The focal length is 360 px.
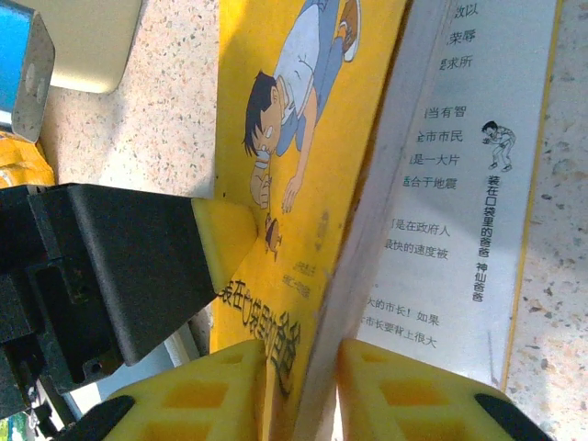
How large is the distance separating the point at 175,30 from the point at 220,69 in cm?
5.9

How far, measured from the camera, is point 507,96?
121mm

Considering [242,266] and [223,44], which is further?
[223,44]

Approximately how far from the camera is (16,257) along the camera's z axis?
11.9 cm

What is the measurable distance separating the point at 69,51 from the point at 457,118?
0.232 m

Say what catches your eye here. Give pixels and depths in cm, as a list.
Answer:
- white back cover (459,211): 13.3 cm

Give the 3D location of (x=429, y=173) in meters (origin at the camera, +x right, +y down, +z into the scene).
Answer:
(0.051, -0.020, 0.138)

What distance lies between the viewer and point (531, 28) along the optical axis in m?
0.115

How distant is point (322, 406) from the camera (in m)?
0.090

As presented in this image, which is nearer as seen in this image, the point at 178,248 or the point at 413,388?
the point at 413,388

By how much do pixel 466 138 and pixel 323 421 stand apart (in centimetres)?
10.5

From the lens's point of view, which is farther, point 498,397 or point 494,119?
point 494,119

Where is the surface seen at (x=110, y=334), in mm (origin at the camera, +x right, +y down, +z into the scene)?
(-59, 35, 113)

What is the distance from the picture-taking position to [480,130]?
12.7 centimetres

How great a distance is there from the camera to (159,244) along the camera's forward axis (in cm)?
11.4

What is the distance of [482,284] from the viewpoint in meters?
0.130

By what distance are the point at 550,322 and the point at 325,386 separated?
8.4 cm

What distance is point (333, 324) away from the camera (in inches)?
3.45
